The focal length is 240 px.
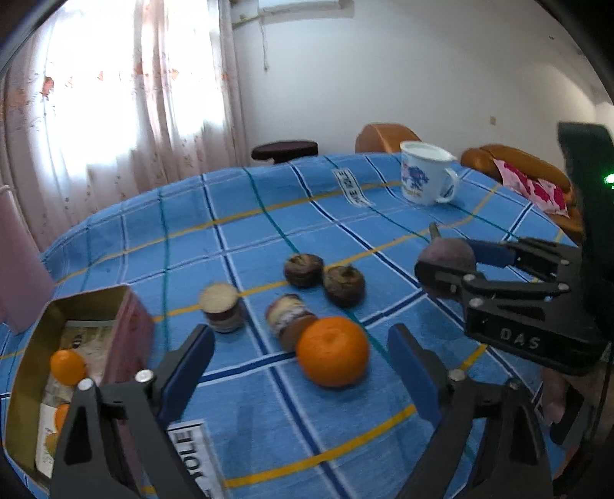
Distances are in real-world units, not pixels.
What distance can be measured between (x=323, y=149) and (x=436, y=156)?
2.191m

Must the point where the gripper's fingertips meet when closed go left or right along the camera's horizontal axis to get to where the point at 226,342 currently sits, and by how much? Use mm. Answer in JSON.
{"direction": "left", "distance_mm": 58}

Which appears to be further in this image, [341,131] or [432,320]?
[341,131]

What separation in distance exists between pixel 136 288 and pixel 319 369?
235 mm

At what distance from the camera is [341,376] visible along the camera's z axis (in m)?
0.123

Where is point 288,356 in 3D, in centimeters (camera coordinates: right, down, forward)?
(-0.8, 6.8, 16.1)

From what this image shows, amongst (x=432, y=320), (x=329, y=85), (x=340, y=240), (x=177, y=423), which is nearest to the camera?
(x=177, y=423)

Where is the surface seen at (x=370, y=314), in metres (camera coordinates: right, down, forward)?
(0.059, 0.043, 0.187)

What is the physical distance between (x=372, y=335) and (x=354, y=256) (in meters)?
0.102

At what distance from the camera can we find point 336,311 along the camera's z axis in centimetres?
19.3

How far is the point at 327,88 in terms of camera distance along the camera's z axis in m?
1.874

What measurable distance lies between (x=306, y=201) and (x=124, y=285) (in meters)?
0.284

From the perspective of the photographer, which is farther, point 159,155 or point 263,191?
point 159,155

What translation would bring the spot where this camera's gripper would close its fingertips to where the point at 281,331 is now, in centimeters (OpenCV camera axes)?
(-1.2, 1.2, 2.1)

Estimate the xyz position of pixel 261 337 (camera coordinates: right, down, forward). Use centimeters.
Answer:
(-3.0, 5.9, 17.7)

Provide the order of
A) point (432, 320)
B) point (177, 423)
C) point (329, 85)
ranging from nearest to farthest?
point (177, 423)
point (432, 320)
point (329, 85)

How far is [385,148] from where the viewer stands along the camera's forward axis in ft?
3.748

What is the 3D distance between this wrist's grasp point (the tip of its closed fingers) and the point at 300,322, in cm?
2.2

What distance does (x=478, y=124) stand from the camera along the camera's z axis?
5.795ft

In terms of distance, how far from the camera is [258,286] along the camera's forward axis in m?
0.224

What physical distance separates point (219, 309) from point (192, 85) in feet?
6.372

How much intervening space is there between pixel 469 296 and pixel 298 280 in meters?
0.148

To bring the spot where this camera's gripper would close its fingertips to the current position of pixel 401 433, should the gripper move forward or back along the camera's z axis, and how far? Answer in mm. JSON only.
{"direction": "back", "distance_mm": 25}

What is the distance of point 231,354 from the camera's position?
164 mm

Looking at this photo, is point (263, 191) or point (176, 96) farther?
point (176, 96)

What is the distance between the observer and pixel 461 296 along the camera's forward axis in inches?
4.37

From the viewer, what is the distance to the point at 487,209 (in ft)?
0.989
